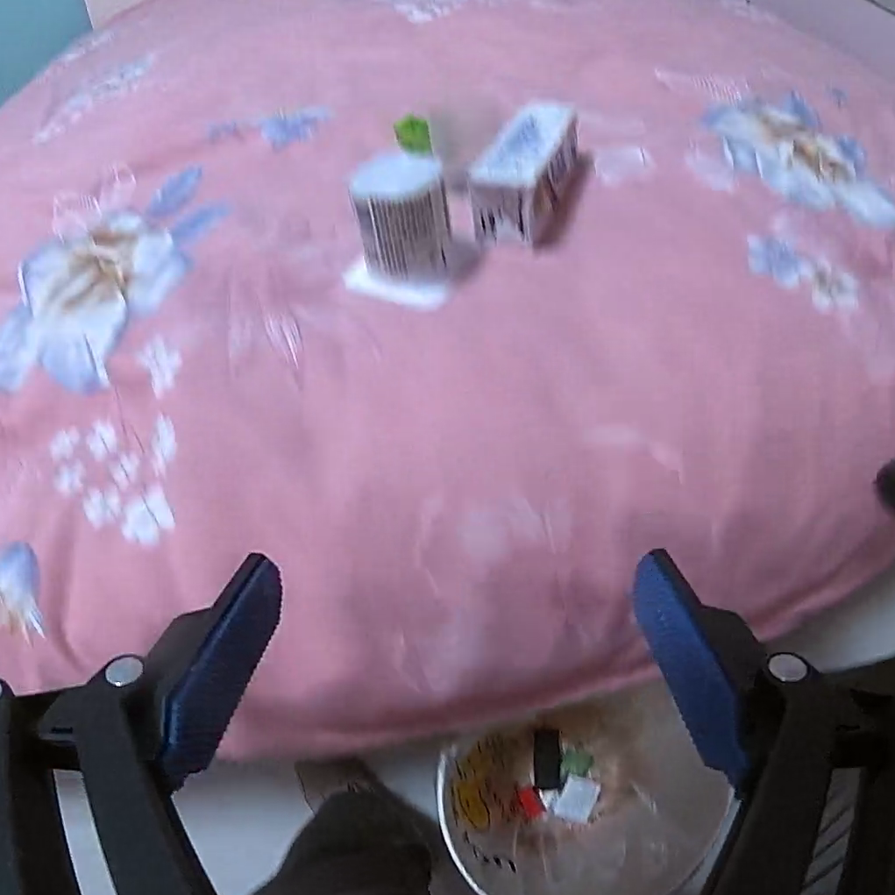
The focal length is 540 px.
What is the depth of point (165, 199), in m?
0.369
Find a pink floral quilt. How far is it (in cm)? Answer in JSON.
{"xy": [367, 409], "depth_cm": 24.2}
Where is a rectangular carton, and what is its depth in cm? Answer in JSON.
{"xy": [527, 186], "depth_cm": 26.8}
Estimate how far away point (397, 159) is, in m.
0.252
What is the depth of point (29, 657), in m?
0.188
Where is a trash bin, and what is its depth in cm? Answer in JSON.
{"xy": [481, 846], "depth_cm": 37.9}
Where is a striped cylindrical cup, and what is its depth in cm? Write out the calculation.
Location: (401, 224)
Opposite edges: (358, 225), (449, 211)
Span in the image = √((449 − 358)² + (225 − 211)²) = 92 px
Real span ≈ 4.6 cm
Distance from the camera = focal length × real span ÷ span in the image = 540 × 4.6 ÷ 92 = 27.0 cm
